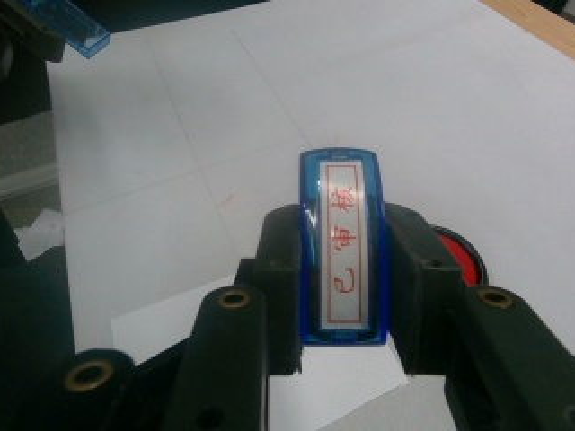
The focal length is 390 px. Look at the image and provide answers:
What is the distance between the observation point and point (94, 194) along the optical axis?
31.0cm

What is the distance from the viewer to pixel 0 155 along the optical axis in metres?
1.290

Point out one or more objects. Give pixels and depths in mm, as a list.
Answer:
- blue stamp (342, 243): 91 mm

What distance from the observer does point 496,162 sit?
30.7cm

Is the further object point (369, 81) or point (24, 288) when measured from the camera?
point (369, 81)

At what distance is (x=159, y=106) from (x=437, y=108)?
10.18 inches

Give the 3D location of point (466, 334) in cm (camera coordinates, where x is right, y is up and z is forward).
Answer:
(3.1, -2.1, 6.6)

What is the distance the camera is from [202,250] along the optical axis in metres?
0.273

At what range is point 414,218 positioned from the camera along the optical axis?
0.311 feet

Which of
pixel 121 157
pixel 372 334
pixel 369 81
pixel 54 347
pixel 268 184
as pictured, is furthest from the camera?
pixel 369 81

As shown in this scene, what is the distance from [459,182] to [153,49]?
1.138 feet

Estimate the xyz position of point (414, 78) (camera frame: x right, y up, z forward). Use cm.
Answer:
(12.6, 13.6, 38.0)

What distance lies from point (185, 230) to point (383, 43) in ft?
0.974

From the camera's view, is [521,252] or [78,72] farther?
[78,72]

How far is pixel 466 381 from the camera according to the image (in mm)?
68

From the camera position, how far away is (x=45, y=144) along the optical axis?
4.284 feet

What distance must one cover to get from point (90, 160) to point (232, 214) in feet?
0.455

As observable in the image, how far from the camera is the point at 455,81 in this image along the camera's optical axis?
1.223 feet
